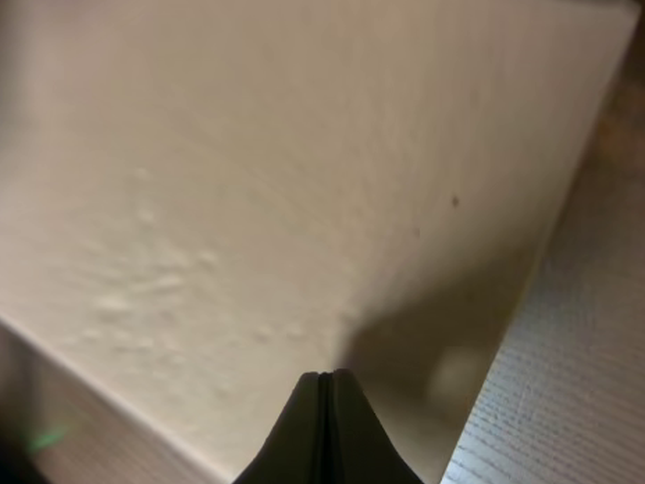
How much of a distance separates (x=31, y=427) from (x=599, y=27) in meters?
0.472

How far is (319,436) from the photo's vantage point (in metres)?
0.069

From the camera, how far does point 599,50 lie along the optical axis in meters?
0.176

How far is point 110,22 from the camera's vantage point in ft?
0.908

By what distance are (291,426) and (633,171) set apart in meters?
0.180

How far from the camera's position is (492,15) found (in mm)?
184

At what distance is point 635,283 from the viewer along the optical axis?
0.183m

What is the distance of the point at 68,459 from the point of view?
36.0 centimetres

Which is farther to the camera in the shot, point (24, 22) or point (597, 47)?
point (24, 22)

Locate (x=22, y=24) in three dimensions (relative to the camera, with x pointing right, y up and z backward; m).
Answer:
(-0.212, 0.154, -0.316)

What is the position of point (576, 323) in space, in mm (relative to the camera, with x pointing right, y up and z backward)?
(111, -35, -195)

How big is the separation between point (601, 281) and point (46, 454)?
0.422m

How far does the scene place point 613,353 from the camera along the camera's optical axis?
0.190 metres

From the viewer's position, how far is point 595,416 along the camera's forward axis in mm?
195

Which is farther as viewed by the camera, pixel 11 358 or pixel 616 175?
pixel 11 358

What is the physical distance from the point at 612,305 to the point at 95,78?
31.1cm

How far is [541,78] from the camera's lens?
17.8cm

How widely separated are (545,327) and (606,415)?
0.044 metres

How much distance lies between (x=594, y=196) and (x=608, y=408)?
9.2 centimetres

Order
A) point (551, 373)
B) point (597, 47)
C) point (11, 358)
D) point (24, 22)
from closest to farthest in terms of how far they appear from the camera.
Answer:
1. point (597, 47)
2. point (551, 373)
3. point (24, 22)
4. point (11, 358)

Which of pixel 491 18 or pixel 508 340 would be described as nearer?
pixel 491 18

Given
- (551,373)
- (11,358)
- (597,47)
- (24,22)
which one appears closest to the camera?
(597,47)

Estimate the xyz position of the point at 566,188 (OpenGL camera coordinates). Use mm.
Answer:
(102, 22, -186)
